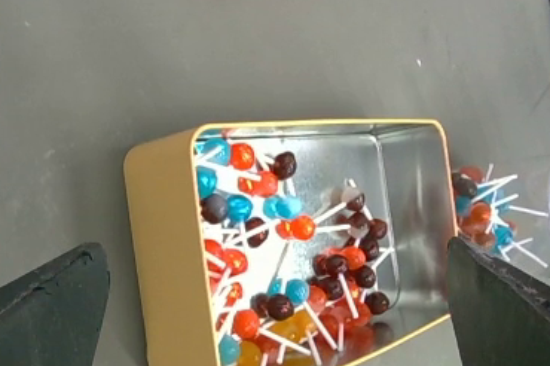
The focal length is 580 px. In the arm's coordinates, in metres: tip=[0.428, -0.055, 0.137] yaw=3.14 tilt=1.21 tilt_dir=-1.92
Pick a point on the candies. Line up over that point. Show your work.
Candies: at (302, 226)
Where the gripper would land: (81, 272)
Offset right in the image ≈ 0.119 m
Offset up in the image ≈ 0.028 m
Image right, in the arm's axes = (cos(yaw), sin(yaw)) = (cos(3.14), sin(3.14)) = (-1.000, 0.002)
Image up, in the arm's axes = (-sin(yaw), cos(yaw)) = (-0.002, -1.000)
Move = offset right × image right + offset up × image up = 0.119 × (-1.000, 0.002) + 0.028 × (-0.002, -1.000) = (-0.119, -0.028) m
Goal = tip + move = (0.428, -0.055) + (-0.119, -0.028) = (0.309, -0.083) m
Distance to move = √((-0.119)² + (-0.028)²) = 0.122 m
Already lined up (within 0.02 m)? 0.122 ≥ 0.02, so no
